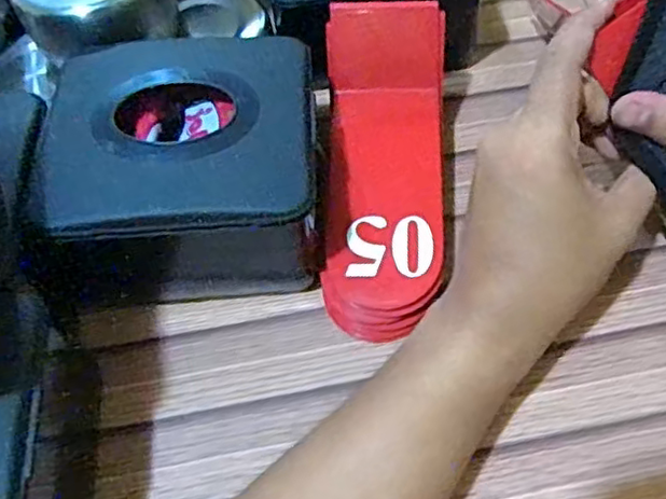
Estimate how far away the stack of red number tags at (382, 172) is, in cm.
37.0
